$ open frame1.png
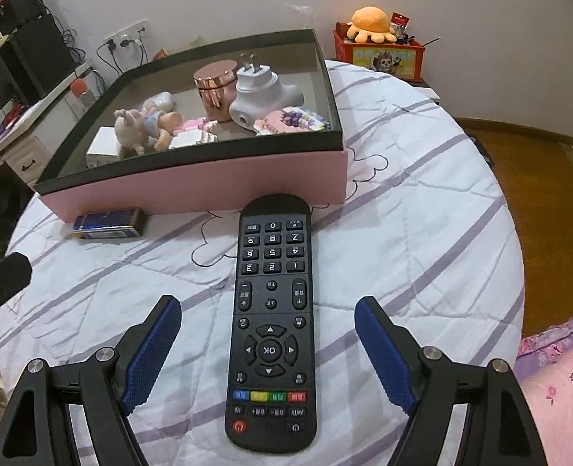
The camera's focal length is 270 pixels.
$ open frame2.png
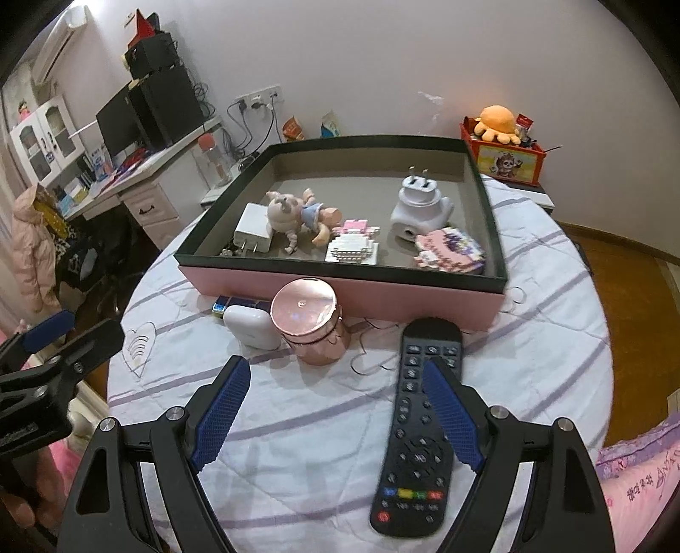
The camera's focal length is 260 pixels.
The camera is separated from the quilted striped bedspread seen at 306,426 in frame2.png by 16.5 centimetres.
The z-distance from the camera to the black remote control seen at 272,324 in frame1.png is 13.2 centimetres.
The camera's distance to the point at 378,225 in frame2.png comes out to 26.9 centimetres.
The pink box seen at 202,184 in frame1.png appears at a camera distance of 17.3 centimetres.
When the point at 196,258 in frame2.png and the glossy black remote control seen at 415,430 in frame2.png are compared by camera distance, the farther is the point at 196,258 in frame2.png.
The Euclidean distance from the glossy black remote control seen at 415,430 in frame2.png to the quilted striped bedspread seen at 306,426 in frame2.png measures 7.4 centimetres.
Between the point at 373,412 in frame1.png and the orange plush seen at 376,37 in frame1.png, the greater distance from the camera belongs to the orange plush seen at 376,37 in frame1.png.
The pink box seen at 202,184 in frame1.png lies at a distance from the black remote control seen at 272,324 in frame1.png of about 10.2 centimetres.
